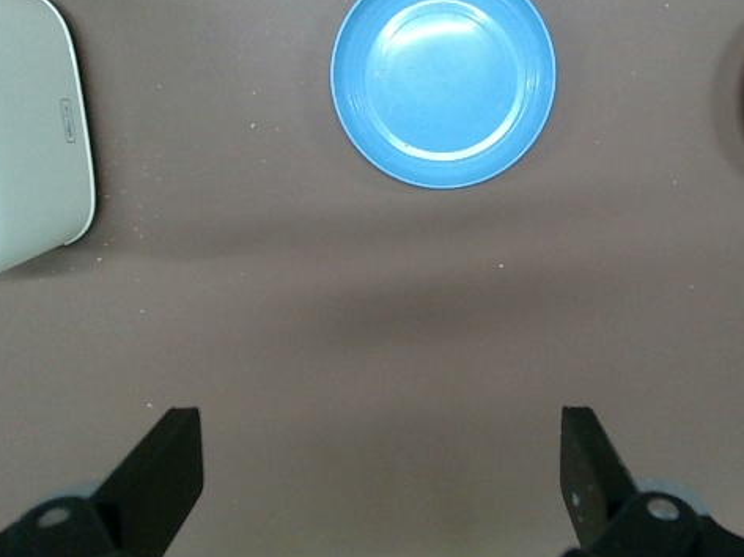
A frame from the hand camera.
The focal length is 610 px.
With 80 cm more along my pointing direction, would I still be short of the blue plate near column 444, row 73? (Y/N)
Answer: N
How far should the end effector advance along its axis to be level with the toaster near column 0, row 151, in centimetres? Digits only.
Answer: 27.4
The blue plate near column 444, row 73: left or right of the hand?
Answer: right
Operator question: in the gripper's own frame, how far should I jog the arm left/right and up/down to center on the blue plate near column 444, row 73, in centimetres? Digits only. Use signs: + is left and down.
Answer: (-3.0, -13.3)
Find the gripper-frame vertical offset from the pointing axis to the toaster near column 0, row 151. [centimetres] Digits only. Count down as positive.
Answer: -6.5
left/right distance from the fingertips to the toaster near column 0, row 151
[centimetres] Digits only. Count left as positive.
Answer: +29.1
